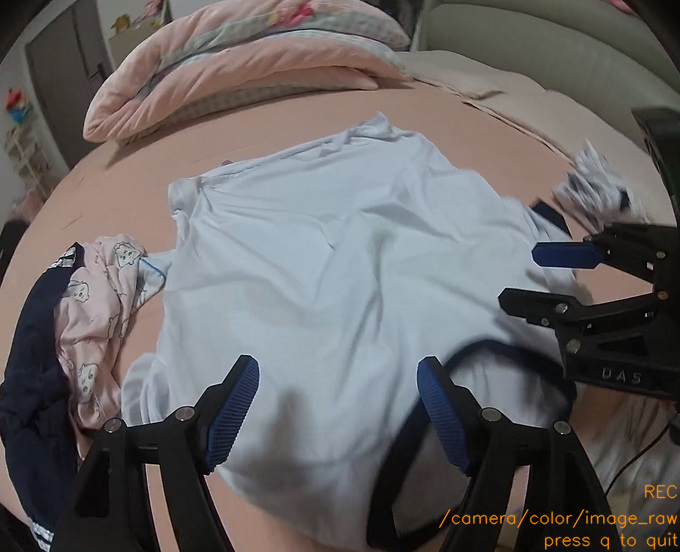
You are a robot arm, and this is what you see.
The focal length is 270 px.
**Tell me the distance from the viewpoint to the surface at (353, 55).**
Around 0.507 m.

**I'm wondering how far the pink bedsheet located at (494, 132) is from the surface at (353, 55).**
roughly 0.390 m

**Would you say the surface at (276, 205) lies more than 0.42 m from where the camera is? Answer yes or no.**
No

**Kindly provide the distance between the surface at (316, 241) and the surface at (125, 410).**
My estimate is 0.211 m.

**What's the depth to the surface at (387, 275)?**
Maybe 0.205 m.

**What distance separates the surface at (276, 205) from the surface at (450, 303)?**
Looks like 0.207 m.

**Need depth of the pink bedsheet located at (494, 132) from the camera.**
Somewhere near 0.423 m.

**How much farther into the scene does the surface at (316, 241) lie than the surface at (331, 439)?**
Something like 0.116 m.

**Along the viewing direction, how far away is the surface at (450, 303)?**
Close to 0.182 m.

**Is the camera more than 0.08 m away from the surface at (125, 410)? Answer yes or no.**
Yes

